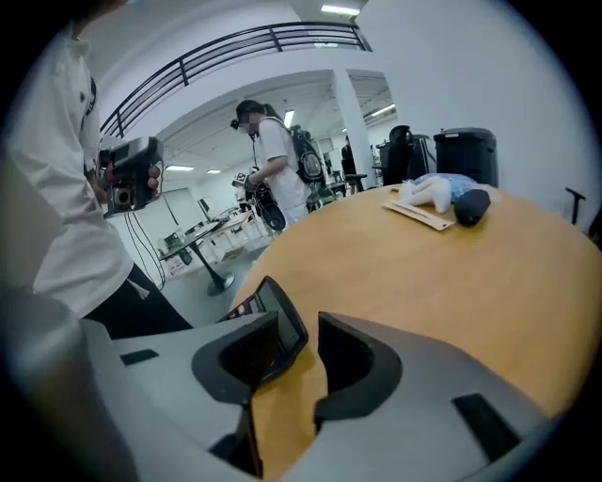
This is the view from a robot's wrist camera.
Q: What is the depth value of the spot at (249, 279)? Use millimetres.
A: 294mm.
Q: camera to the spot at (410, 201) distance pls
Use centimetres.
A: 32.5cm.
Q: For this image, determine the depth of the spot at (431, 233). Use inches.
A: 8.7in.
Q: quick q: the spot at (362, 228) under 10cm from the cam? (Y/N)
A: N.
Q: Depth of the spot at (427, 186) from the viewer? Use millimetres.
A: 276mm.
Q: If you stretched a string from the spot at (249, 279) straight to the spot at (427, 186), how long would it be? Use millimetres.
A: 487mm.
